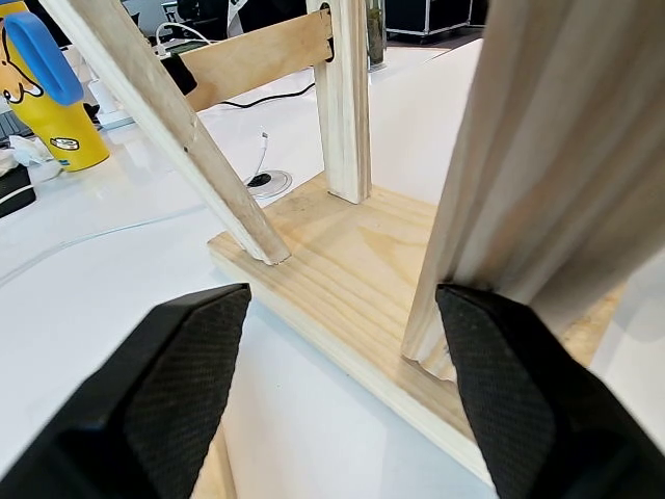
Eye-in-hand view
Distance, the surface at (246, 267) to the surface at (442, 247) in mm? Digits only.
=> 157
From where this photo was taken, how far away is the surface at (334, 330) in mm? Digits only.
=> 170
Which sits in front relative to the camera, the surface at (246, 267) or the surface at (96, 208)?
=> surface at (246, 267)
